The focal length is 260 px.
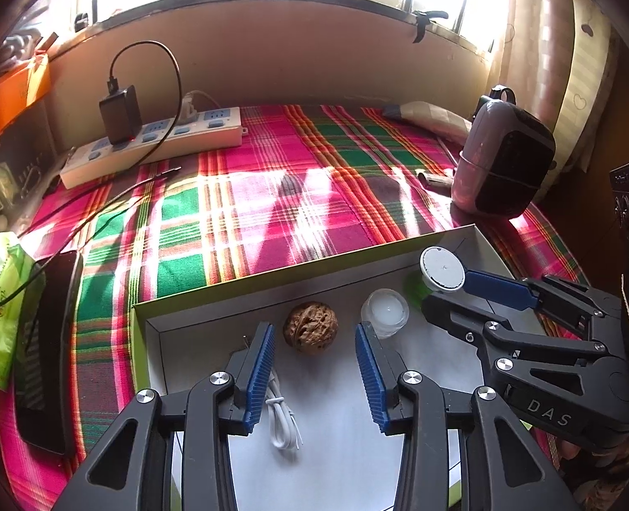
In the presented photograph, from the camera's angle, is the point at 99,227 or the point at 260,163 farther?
the point at 260,163

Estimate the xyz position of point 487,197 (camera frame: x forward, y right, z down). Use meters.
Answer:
(0.210, 0.174, -0.060)

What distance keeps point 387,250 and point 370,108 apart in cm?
36.9

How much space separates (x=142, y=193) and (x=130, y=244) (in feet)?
0.227

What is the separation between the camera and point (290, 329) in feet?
0.408

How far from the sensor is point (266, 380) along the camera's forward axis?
93 mm

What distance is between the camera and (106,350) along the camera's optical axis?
11.5 cm

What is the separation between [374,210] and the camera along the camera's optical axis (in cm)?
22.0

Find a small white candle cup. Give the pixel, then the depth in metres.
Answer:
[385,313], 0.137 metres

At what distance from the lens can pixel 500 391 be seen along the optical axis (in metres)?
0.066

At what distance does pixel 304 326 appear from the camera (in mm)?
122

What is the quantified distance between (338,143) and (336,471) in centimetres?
32.1

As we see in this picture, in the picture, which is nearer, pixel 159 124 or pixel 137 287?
pixel 137 287

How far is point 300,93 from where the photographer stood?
38.7 centimetres

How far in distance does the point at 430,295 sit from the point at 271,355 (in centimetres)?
9.0

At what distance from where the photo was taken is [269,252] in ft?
0.580

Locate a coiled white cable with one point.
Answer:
[281, 417]

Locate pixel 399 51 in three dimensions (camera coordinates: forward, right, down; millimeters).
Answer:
(352, 162, -390)

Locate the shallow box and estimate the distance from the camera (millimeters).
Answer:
[215, 301], 126 millimeters

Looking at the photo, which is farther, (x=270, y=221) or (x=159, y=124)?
(x=159, y=124)
